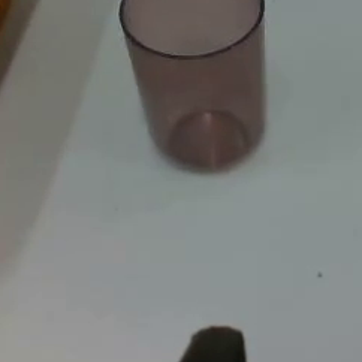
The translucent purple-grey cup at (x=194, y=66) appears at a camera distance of 0.419 metres.
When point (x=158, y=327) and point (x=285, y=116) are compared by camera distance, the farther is point (x=285, y=116).
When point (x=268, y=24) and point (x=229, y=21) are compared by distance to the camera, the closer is point (x=229, y=21).
